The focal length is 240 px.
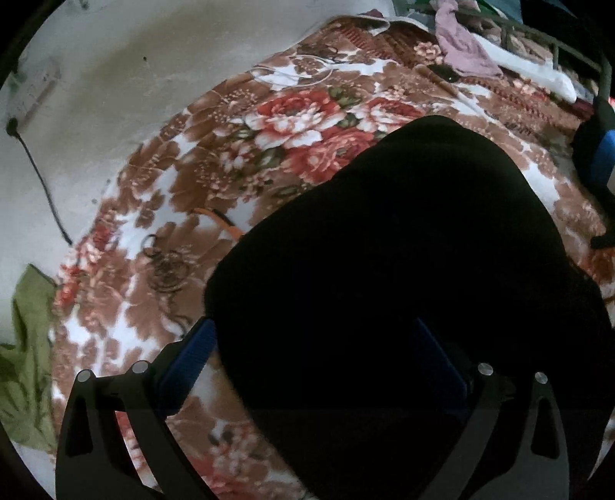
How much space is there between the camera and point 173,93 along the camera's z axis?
386mm

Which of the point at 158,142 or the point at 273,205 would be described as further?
the point at 158,142

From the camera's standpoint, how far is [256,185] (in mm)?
336

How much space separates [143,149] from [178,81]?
0.182 metres

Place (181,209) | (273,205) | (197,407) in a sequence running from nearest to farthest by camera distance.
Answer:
(197,407)
(273,205)
(181,209)

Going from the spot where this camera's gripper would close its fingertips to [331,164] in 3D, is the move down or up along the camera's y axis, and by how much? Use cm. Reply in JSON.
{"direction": "up", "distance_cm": 15.9}

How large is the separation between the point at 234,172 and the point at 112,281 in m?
0.311

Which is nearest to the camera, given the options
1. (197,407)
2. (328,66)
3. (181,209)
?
(197,407)

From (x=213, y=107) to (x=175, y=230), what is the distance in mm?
287

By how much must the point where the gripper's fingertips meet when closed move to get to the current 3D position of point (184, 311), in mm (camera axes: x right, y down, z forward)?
(-158, 37, 128)

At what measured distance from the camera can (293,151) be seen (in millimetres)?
353

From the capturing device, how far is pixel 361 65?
1.432ft

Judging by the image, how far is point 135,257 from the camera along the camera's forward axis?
33.7 cm

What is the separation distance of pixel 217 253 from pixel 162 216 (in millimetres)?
170

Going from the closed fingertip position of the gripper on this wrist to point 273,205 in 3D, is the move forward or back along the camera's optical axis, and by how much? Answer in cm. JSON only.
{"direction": "forward", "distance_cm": 17.3}

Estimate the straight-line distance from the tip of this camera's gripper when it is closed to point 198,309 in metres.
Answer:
0.185

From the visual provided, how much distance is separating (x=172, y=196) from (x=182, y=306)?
217mm

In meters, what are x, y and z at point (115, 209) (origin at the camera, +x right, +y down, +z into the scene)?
(-0.446, -0.102, 0.392)

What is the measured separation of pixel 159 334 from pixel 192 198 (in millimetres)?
227

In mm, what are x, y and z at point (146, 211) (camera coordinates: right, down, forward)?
(-317, -82, 369)

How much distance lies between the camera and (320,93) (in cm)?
40.5

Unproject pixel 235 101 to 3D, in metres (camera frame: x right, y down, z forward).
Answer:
(-0.163, -0.328, 0.413)

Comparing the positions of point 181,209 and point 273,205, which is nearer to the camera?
point 273,205

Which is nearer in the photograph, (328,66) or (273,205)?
(273,205)

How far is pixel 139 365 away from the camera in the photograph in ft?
0.206

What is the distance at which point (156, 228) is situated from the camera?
350 mm

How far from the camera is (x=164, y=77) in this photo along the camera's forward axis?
1.137ft
